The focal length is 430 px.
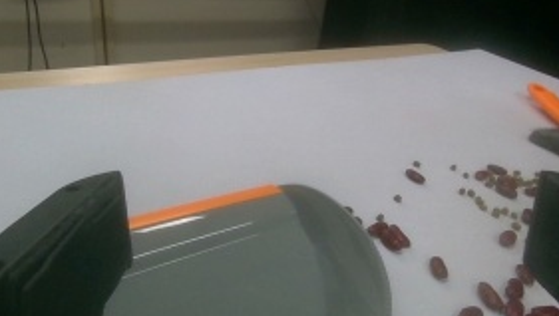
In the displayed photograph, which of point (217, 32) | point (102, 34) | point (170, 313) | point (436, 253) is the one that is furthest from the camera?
point (217, 32)

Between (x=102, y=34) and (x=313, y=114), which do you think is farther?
(x=102, y=34)

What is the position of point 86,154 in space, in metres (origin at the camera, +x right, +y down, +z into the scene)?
(-0.131, -0.003, 0.294)

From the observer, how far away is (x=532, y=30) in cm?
95.1

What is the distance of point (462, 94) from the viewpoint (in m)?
0.50

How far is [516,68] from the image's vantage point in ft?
2.07

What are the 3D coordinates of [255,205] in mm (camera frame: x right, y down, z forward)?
(-14, 29, 259)

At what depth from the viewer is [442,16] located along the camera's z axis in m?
1.24

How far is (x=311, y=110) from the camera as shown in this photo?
40.6 centimetres

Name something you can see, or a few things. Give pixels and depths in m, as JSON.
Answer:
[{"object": "grey dustpan", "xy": [239, 289], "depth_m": 0.208}]

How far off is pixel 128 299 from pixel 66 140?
0.525ft

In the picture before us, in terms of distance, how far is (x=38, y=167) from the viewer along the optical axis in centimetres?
27.4

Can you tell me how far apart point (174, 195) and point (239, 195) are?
41 mm

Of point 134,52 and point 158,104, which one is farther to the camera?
point 134,52

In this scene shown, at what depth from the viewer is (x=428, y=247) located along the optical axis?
0.26 meters

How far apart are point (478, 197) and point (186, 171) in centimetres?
20.7

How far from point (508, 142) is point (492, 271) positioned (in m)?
0.20

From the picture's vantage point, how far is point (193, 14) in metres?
1.54
